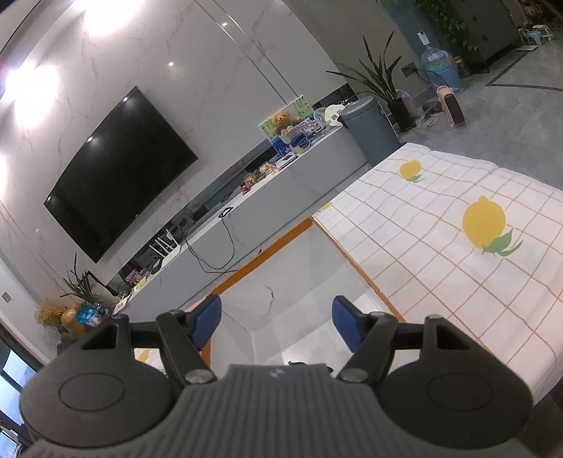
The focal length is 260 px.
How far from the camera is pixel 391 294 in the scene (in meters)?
0.337

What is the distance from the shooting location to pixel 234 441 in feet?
0.127

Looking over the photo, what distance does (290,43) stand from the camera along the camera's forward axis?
148.5 cm

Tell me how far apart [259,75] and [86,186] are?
1.448 meters

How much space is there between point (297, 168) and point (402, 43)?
4.766ft

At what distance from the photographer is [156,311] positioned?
1803 millimetres

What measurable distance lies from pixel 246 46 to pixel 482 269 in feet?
6.070

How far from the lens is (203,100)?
1551mm

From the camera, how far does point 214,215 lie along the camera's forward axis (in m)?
1.819

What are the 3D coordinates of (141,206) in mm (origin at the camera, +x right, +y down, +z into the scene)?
(-951, -205, 1668)

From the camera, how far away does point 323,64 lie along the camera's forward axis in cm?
157.8

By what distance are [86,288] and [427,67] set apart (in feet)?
11.036

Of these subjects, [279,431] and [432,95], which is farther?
[432,95]

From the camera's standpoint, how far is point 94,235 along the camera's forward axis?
1.668 meters

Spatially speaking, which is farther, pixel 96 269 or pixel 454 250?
pixel 96 269

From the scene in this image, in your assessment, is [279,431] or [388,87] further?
[388,87]

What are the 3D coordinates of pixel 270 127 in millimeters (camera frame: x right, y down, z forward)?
(-48, -739, 1691)

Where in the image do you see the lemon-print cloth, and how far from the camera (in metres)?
(457, 254), 0.301 metres
